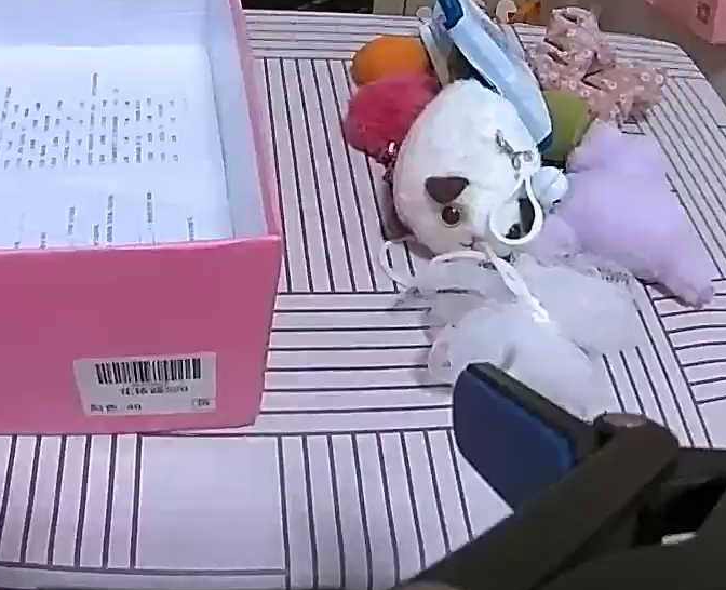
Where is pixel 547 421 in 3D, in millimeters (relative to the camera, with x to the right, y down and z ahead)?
(28, 19, 117)

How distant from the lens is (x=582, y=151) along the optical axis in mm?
429

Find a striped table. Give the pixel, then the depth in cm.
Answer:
(177, 509), 29.1 cm

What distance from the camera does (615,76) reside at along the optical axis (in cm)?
48.0

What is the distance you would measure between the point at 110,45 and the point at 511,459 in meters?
0.425

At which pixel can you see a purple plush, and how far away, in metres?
(631, 206), 0.394 metres

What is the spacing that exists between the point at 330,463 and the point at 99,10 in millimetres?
308

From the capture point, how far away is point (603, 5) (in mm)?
1279

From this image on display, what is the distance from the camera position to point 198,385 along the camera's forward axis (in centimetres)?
28.5

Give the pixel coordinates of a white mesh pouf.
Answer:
(534, 325)

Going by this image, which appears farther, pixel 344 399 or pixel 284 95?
pixel 284 95

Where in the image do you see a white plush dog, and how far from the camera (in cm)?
(458,163), 36.3 cm

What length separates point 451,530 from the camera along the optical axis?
0.303 metres

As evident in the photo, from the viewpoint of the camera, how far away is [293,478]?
0.309 metres

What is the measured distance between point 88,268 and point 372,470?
146 millimetres

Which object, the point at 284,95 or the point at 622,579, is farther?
the point at 284,95

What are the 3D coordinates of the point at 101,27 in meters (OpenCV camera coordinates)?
(-0.158, -0.164, 0.456)

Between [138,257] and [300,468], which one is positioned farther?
[300,468]

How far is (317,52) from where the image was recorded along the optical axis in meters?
0.507

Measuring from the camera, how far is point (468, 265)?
0.347 meters

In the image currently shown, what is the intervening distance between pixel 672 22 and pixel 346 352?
0.994 meters
